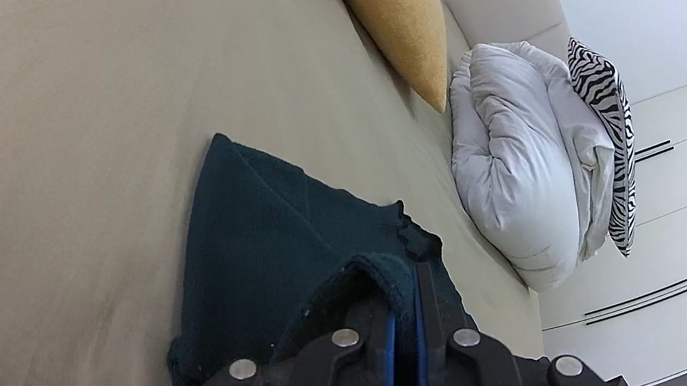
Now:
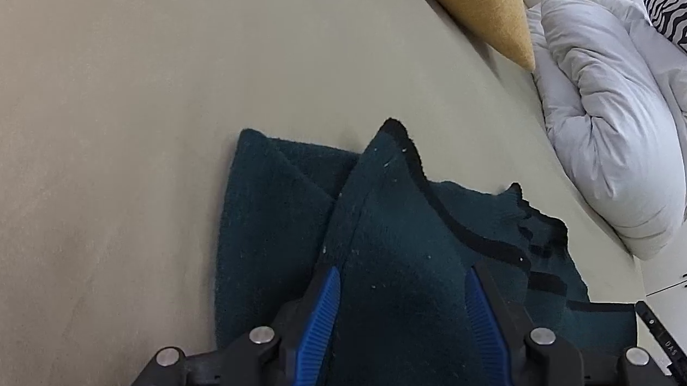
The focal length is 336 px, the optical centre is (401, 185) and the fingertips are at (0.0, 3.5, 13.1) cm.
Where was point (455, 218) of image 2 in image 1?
[344, 221]
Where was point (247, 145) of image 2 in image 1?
[217, 148]
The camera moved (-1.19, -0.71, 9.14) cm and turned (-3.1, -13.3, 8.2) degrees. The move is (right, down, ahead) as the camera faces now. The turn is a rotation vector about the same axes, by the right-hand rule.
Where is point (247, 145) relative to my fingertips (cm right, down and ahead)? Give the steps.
In image 1: (217, 148)
Lens distortion: too large to triangulate
Depth ≈ 12.0 cm
Right of the camera ≈ -6.0 cm
Down from the camera ≈ -1.5 cm
From the fingertips = (right, down, depth) − fingertips = (-6.0, -1.5, 12.0) − (0.0, 3.5, 13.1) = (-6.0, -5.0, -1.1) cm
If I closed now, would that point be between the fingertips? no
